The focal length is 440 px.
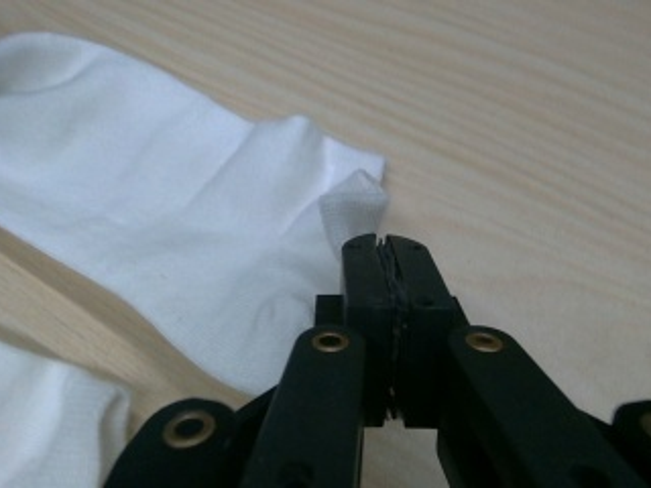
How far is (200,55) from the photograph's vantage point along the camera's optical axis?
18.3cm

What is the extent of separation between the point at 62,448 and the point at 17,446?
1.0 cm

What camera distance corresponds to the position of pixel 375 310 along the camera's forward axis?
0.078m

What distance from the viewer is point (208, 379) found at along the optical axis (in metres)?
0.105

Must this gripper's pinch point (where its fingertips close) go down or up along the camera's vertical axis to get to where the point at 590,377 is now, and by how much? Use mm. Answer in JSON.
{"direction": "down", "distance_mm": 30}

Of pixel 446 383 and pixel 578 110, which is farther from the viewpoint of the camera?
pixel 578 110

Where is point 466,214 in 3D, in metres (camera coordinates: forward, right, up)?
(0.150, 0.049, 0.010)

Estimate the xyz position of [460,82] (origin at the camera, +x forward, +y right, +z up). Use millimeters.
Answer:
(182, 57, 67)

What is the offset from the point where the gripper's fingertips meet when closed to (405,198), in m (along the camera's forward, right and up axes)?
(0.040, 0.015, 0.024)

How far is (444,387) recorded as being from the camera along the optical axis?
7.5 centimetres

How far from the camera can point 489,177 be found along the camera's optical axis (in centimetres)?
15.8

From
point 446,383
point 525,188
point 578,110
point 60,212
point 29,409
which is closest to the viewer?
point 446,383

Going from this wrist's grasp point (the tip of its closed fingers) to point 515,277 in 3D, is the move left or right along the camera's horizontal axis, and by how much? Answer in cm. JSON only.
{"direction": "right", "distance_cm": 4.8}

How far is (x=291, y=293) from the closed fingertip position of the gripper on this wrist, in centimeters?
2.3

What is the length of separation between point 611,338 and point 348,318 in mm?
99

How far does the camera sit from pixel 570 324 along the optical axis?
132mm

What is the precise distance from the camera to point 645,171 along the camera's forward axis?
162 mm

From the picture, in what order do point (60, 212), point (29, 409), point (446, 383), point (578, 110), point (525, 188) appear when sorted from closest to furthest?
1. point (446, 383)
2. point (29, 409)
3. point (60, 212)
4. point (525, 188)
5. point (578, 110)

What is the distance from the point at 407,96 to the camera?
17.7 cm

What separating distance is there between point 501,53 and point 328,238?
0.422ft

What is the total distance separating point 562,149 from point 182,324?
0.491ft

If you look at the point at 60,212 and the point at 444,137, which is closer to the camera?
the point at 60,212

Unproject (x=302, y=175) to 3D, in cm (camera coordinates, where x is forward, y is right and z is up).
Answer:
(14.5, -0.7, 2.2)

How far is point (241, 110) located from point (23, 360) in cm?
10.7

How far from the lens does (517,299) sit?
0.443 feet

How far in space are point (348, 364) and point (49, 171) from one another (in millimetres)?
135

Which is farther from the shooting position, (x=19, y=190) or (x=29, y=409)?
(x=19, y=190)
